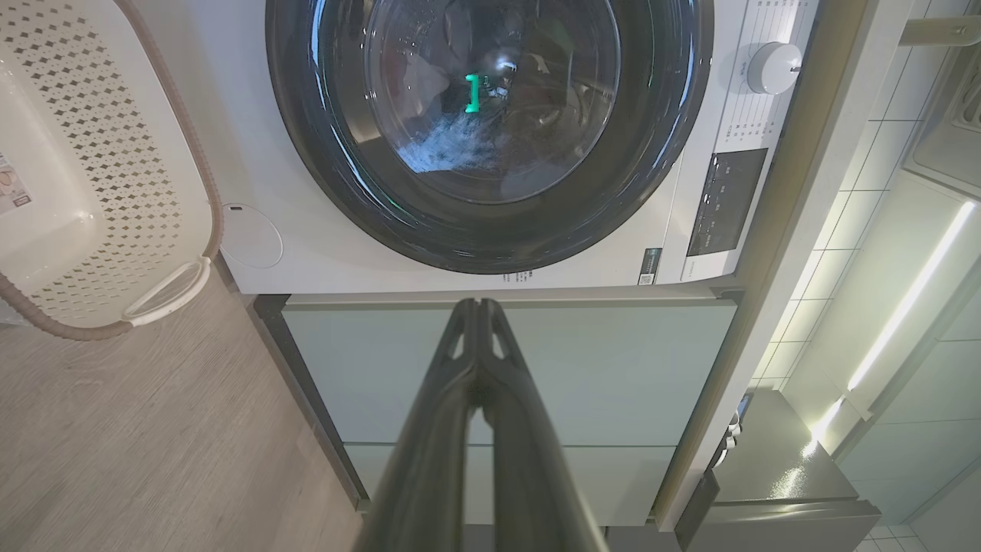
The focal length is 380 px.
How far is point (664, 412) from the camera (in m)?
0.771
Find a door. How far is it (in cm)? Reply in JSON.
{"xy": [491, 238], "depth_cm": 51.6}
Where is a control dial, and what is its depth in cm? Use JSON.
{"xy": [772, 68], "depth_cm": 42.9}
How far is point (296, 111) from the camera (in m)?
0.433
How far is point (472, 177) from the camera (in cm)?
50.3
